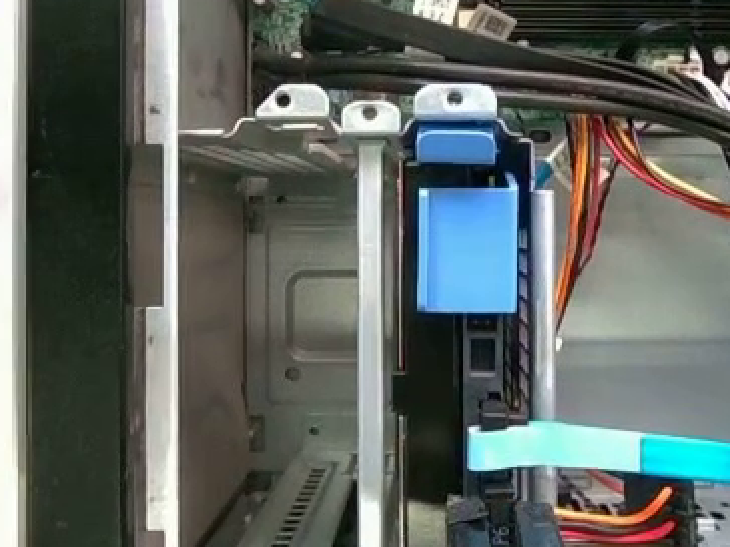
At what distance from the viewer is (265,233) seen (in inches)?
12.80

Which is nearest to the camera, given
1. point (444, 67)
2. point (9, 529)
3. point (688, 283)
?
point (444, 67)

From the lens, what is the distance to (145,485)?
0.165m

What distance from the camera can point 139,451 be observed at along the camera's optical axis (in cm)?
16.3

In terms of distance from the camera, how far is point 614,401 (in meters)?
0.319

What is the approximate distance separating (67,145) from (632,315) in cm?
23.5

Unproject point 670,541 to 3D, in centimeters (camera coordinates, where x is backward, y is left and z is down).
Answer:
(-17.2, -6.7, 5.9)

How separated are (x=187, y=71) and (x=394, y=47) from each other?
0.063m

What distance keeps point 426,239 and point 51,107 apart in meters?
0.077

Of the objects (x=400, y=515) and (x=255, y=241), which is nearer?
(x=400, y=515)

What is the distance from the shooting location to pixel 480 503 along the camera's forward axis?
173mm

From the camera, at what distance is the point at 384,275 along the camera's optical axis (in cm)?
17.4

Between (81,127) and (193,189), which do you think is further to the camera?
(193,189)

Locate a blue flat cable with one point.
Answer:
(614, 449)

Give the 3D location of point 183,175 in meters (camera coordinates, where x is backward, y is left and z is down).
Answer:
(-0.241, 0.053, -0.029)

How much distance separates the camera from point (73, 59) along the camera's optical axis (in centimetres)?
15.4

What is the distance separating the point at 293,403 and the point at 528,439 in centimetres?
17.4

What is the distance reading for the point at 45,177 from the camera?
156 millimetres
